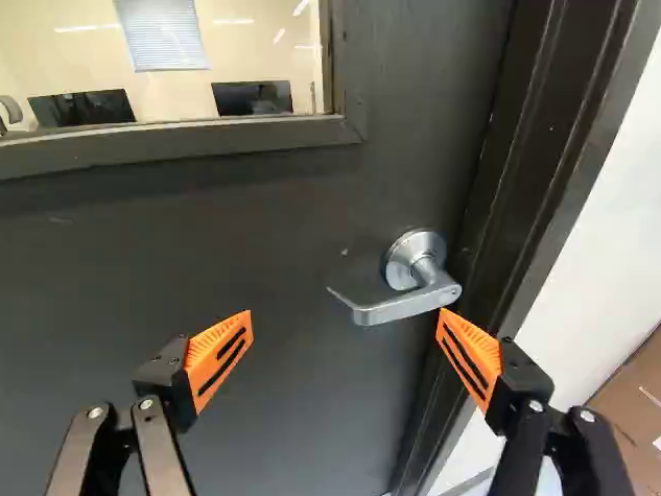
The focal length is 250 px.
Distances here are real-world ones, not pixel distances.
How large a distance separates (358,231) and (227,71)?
172 millimetres

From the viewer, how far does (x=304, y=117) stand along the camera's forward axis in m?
0.197

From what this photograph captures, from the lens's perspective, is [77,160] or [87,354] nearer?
[77,160]

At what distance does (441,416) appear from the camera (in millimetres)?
442

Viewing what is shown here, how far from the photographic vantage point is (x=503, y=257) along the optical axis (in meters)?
0.265

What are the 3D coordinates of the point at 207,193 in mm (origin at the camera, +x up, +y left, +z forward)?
(44, 99, 207)

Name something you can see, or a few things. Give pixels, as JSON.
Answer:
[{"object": "silver lever handle", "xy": [409, 298]}]

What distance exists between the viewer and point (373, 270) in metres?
0.301

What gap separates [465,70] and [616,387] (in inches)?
44.28

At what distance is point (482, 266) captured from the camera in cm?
29.1

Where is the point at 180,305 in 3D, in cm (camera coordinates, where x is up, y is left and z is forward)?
(-5.7, 14.7, 24.7)

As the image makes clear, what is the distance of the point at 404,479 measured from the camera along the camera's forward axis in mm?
668

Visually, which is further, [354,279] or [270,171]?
[354,279]

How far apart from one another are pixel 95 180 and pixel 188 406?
171 mm

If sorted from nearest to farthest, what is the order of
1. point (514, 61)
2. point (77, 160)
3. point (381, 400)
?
point (77, 160) < point (514, 61) < point (381, 400)

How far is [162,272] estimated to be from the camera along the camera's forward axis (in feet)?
0.742

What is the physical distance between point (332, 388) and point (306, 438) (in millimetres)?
143

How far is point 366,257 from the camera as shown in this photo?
0.947 feet
